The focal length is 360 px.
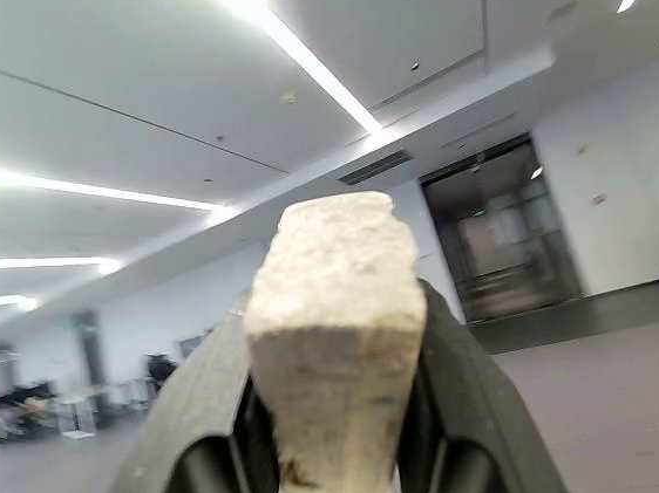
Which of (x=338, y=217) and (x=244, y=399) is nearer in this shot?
(x=244, y=399)

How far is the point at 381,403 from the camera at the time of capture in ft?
0.203

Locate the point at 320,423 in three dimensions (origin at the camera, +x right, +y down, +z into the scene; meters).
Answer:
(-0.002, 0.032, 0.064)

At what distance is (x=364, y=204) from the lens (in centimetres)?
8.3

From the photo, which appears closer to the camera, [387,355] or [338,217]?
[387,355]

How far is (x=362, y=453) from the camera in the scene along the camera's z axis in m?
0.066

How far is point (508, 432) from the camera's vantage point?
0.054m

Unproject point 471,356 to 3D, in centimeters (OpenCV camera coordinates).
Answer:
(2.5, 2.0, 6.2)

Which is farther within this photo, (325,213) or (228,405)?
(325,213)

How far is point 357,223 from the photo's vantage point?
3.01 inches

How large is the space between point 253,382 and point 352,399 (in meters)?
0.017

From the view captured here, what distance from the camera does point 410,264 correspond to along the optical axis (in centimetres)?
6.6

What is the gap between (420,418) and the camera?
5.9 centimetres

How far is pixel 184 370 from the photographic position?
6.3 cm

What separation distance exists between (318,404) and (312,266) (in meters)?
0.025

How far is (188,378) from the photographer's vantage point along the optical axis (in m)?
0.062

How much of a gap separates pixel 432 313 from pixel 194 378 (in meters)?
0.045

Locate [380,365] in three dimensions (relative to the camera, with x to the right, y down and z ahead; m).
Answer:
(0.009, 0.020, 0.059)

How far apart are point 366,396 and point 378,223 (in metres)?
0.035
